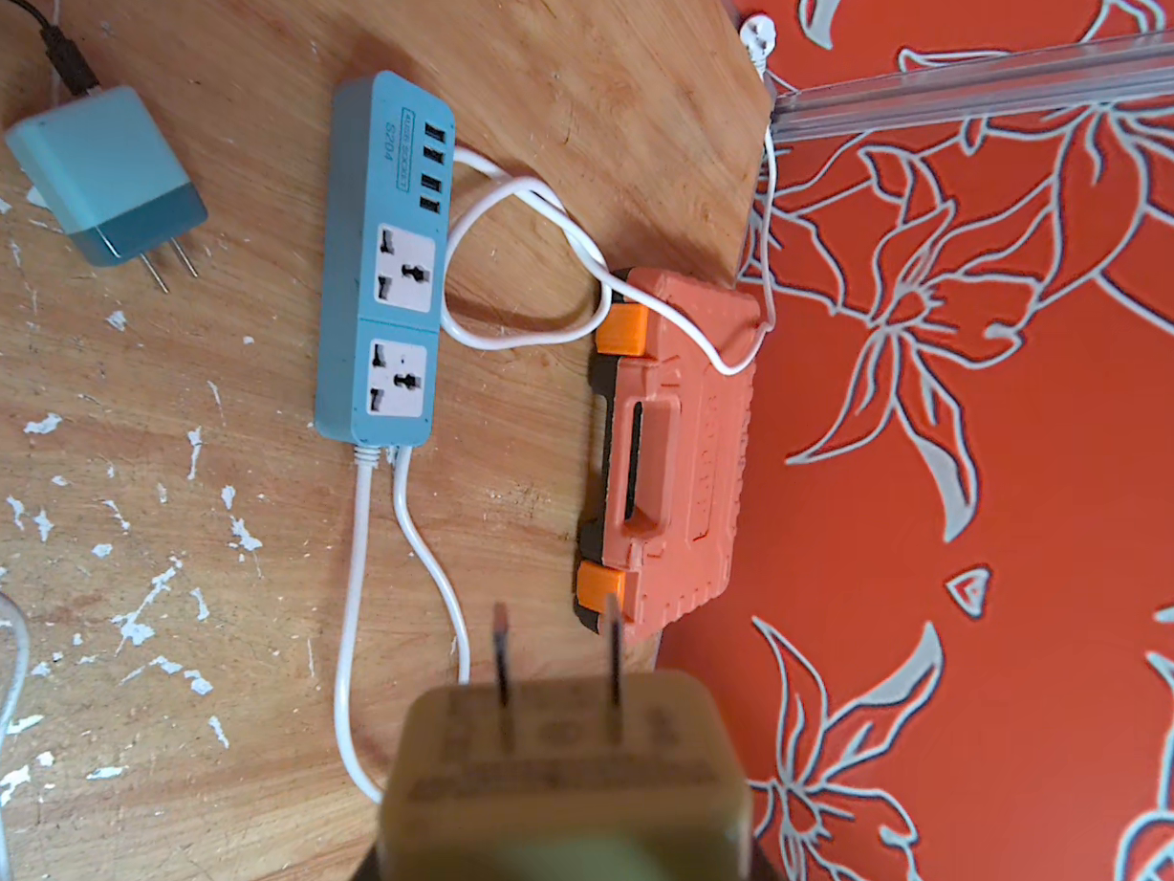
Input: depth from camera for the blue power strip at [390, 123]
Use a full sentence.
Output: The estimated depth of the blue power strip at [390, 123] from the camera is 29.1 centimeters.
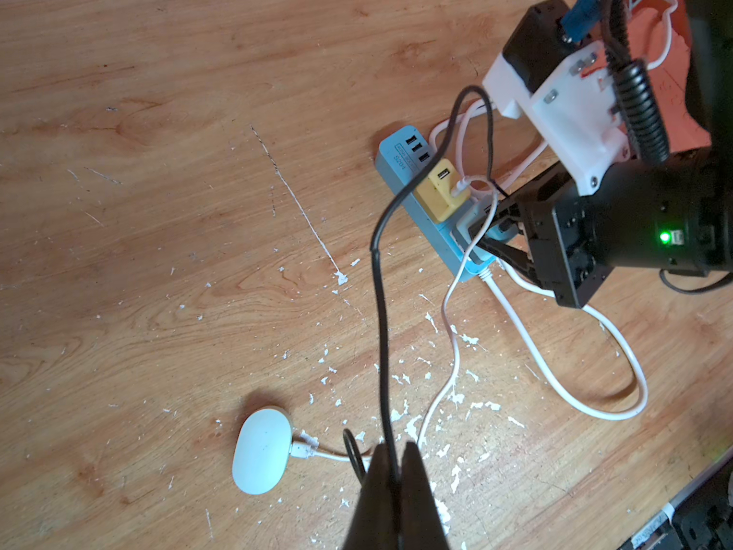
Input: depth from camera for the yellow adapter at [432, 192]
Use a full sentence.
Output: The estimated depth of the yellow adapter at [432, 192] from the camera is 29.0 centimeters.
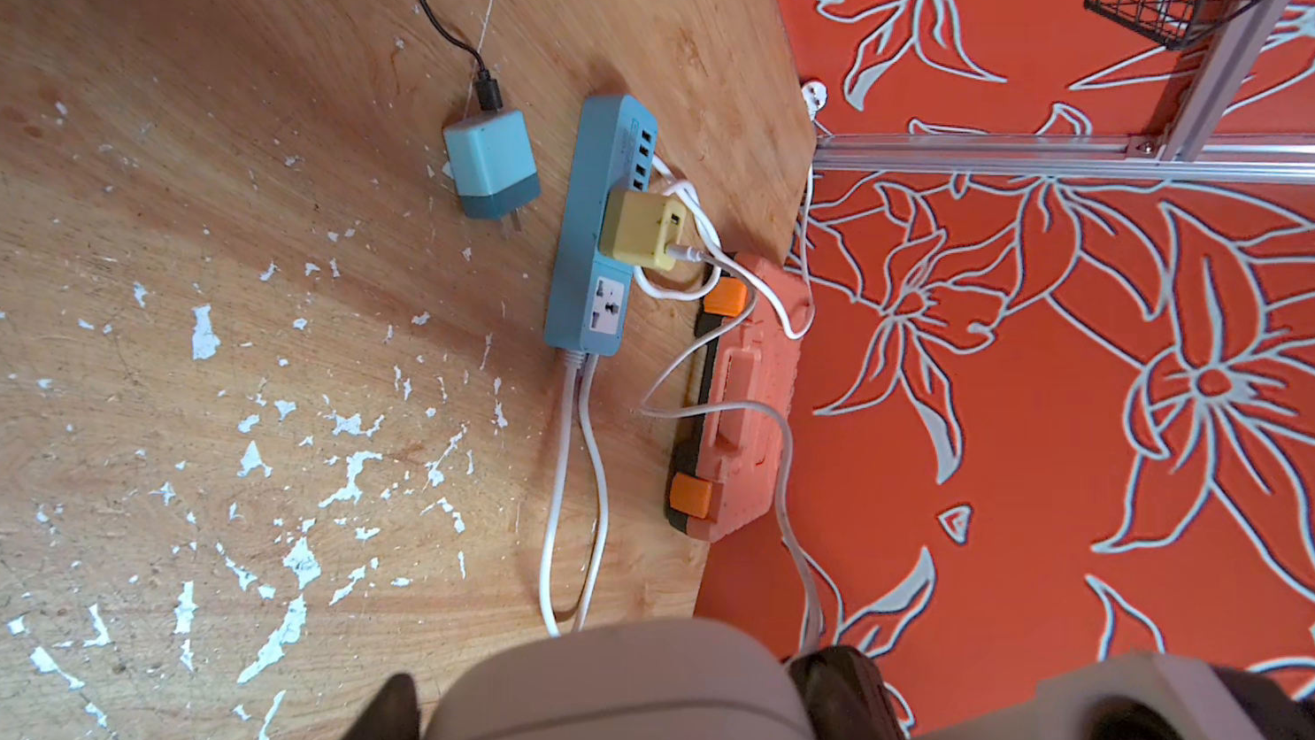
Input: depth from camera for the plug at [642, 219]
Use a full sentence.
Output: The estimated depth of the plug at [642, 219] from the camera is 36.6 centimeters.
